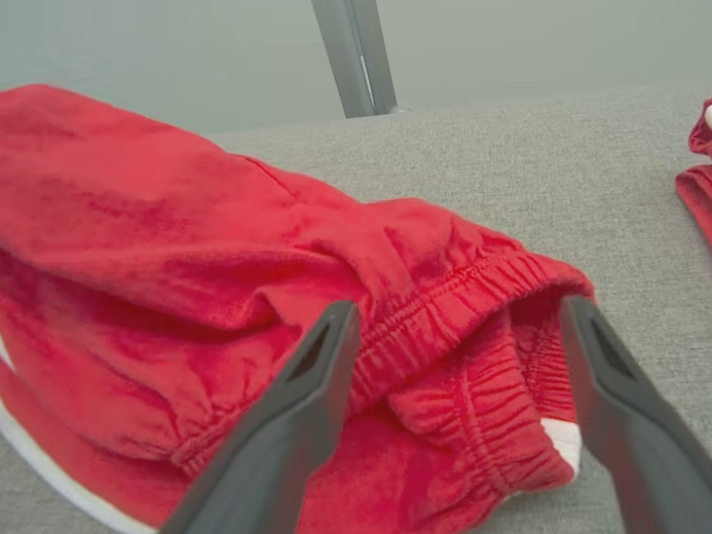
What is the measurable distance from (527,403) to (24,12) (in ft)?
2.650

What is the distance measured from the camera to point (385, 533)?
12.5 cm

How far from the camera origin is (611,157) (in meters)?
0.242

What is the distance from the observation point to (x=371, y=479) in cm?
13.2

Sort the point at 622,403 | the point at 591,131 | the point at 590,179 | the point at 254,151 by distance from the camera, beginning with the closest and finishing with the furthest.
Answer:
the point at 622,403, the point at 590,179, the point at 591,131, the point at 254,151

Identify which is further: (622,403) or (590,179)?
(590,179)

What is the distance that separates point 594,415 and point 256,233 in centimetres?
11.4

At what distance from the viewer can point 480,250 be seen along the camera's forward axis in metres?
0.152

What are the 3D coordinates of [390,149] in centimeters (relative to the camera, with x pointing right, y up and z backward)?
(2.1, 7.0, -30.5)

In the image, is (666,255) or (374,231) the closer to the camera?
(374,231)

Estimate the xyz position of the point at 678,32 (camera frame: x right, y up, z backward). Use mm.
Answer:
(375, 277, -539)

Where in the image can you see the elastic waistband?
(483, 295)

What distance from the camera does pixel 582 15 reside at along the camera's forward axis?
0.555m

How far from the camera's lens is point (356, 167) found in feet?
0.954

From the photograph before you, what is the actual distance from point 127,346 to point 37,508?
0.061m

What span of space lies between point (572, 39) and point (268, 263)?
0.577 metres

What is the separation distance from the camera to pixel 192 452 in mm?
140

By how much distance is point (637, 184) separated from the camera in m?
0.219
